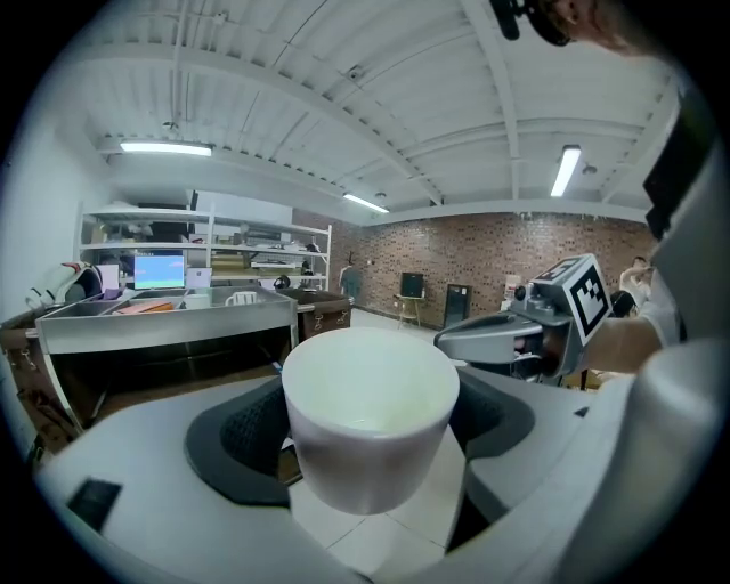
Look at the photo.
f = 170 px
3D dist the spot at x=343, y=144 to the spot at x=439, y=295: 324 cm
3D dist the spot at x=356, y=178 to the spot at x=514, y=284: 337 cm
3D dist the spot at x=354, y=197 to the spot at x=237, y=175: 210 cm
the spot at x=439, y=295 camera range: 351 cm
